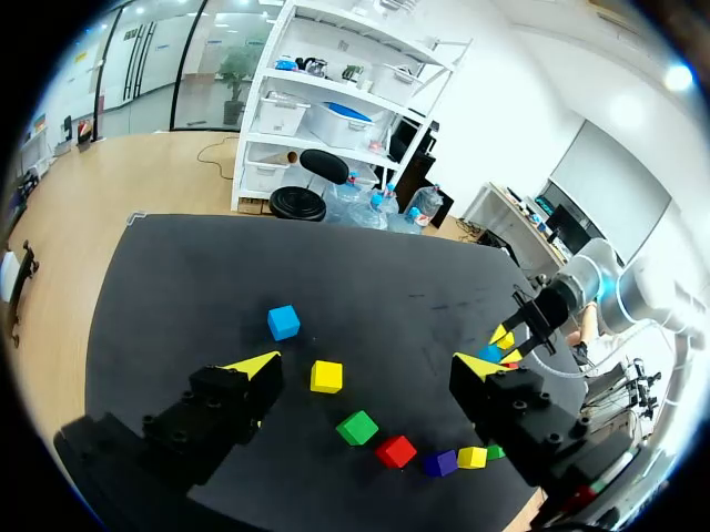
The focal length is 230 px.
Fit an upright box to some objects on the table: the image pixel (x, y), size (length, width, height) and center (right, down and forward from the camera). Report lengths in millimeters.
- green cube: [358, 427], [33, 32, 29], [-3, 180, 212] mm

